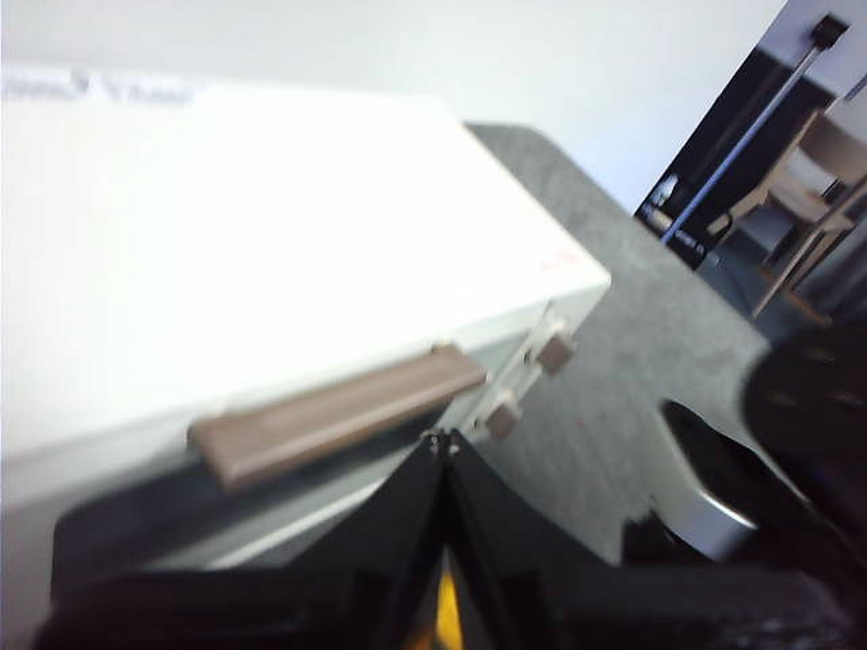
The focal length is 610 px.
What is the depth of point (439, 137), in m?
0.438
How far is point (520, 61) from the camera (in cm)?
100.1
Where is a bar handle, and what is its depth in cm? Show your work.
Location: (340, 413)
Opposite edges: (330, 385), (349, 444)
Size in pixels = √((349 - 330)² + (444 - 385)²) = 62 px
True size ≈ 2.6 cm
Depth = focal length · true size / size in pixels = 610 · 2.6 / 62 = 25.6 cm
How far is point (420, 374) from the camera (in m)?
0.283
